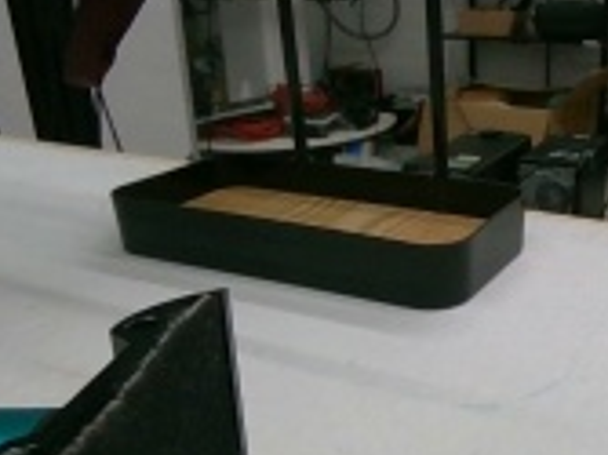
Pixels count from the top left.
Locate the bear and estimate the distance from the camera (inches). I'd need a view that shows the bear, and this one doesn't.
Find the tray. Give the pixel, then the depth in inches. 325,242, 13.9 inches
